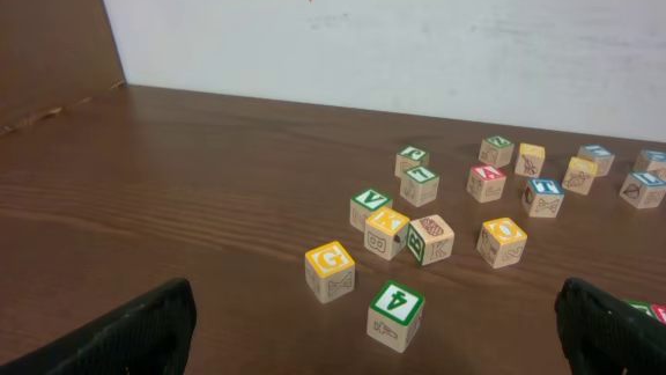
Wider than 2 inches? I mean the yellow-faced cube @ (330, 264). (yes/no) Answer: no
